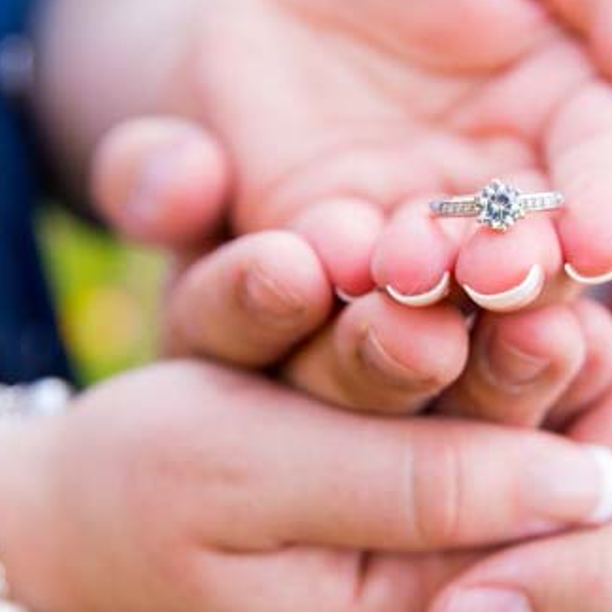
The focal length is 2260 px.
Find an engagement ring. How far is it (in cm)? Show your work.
Position in the image: (497, 204)
Edges: (429, 208), (561, 201)
Apparent span = √((561 - 429)² + (208 - 201)²) = 132 px
Physical span ≈ 2.1 cm
Depth = focal length · physical span / apparent span = 2260 · 2.1 / 132 = 36.0 cm
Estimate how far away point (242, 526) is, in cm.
37.4
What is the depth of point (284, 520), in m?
0.38
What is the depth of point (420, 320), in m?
0.35
